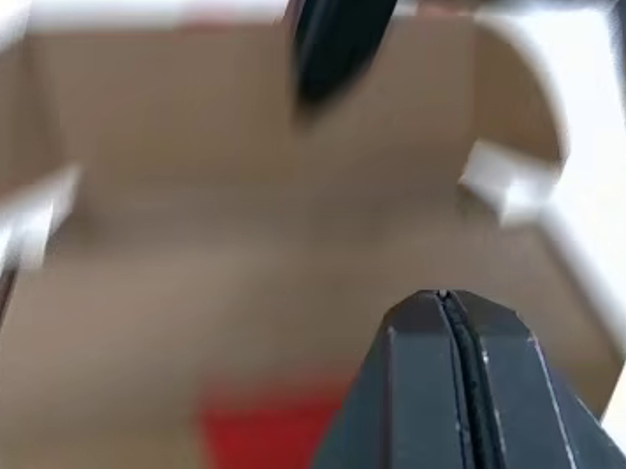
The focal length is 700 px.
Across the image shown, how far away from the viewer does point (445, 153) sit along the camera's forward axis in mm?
204

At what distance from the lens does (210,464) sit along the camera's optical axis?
14.1cm

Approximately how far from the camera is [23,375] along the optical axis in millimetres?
141

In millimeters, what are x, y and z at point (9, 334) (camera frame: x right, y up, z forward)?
(-63, -21, 151)

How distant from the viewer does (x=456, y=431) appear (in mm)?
61

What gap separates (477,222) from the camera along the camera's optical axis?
0.606 feet

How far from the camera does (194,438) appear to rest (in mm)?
137

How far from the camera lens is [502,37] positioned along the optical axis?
0.188 m

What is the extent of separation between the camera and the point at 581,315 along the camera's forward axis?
0.151 meters

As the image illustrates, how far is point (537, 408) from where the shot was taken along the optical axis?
0.205ft
